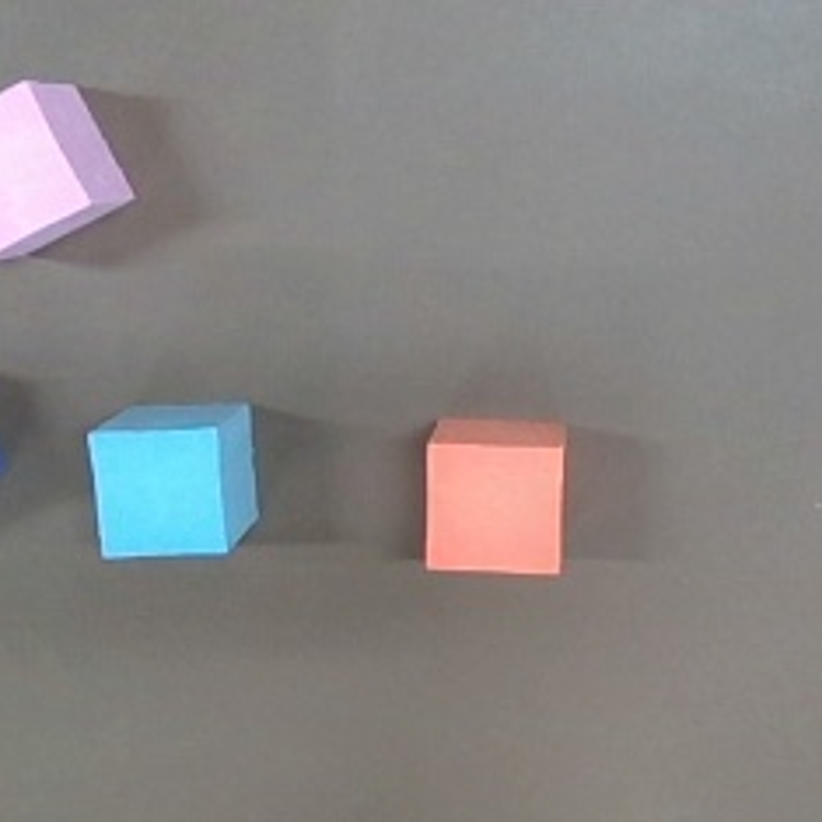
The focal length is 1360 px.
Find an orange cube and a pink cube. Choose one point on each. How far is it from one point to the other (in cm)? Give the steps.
Orange cube: at (494, 470), depth: about 61.3 cm
Pink cube: at (22, 173), depth: about 58.8 cm
Offset in the image plane: about 24.3 cm
Depth offset = 61.3 - 58.8 = 2.5 cm
Total distance = sqrt(offset in the image plane^2 + depth offset^2) = sqrt(24.3^2 + 2.5^2) = 24.4 cm
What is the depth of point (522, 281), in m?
0.66
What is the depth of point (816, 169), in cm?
64.6
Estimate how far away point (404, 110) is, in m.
0.64
